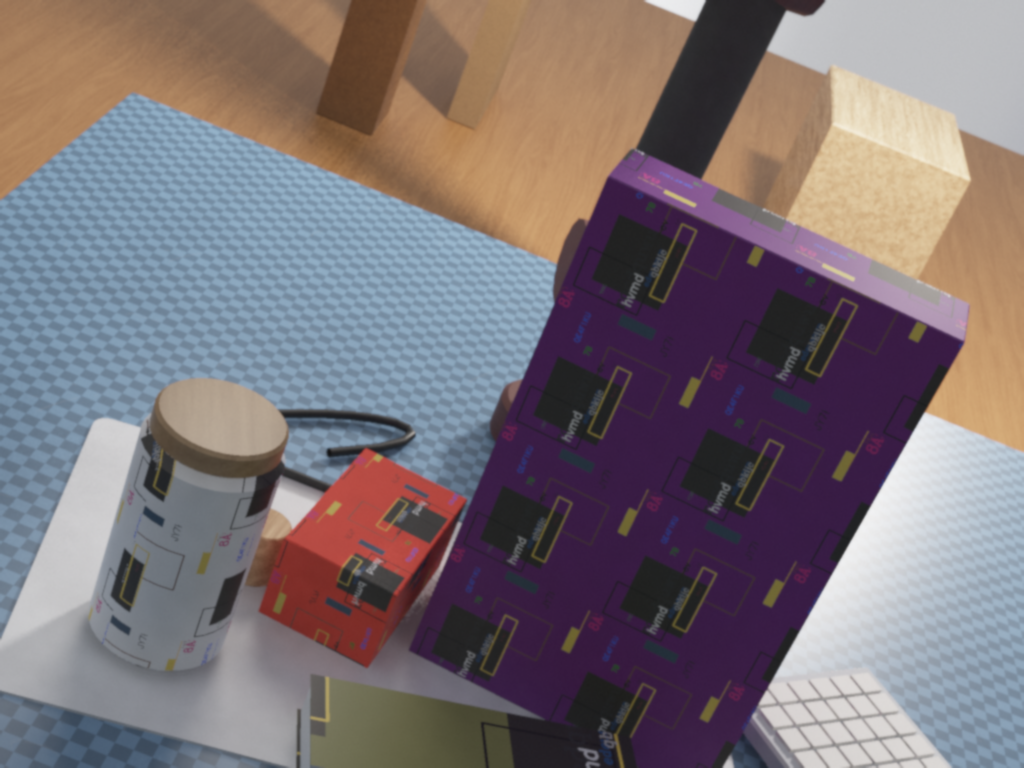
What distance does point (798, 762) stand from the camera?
100.8cm

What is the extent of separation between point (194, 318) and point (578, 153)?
283.0 cm

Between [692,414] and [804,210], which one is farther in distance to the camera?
[804,210]

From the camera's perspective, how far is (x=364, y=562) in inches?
37.54

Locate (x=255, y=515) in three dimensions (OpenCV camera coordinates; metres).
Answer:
(-0.134, 0.069, 0.863)

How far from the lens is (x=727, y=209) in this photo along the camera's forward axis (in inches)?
33.64

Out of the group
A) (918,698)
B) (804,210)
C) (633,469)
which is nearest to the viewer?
(633,469)

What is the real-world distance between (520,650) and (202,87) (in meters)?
2.768

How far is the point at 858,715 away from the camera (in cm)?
107.1

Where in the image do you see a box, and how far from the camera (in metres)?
(362,557), 0.957 metres

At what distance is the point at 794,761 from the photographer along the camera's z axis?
3.313 feet

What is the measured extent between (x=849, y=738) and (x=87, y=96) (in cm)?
261.9

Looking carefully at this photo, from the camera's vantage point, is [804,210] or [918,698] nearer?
[918,698]

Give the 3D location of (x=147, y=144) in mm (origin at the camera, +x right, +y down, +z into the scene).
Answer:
(-317, -208, 1442)

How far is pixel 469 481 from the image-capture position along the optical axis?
1174 millimetres

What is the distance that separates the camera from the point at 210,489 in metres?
0.837

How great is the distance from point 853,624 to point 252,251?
557 mm

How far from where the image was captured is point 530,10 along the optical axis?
4.810 metres
